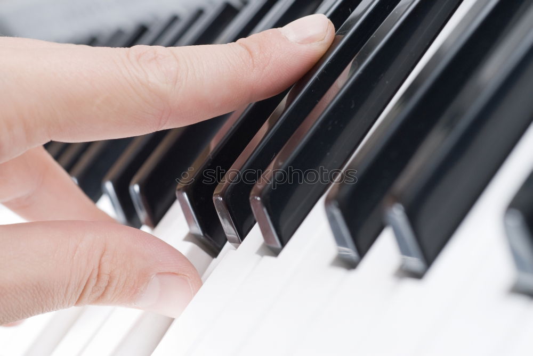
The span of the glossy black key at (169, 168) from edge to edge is 0.011 metres.
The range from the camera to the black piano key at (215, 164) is 0.218 metres.
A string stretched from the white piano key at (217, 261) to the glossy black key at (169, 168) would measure 0.037 metres.
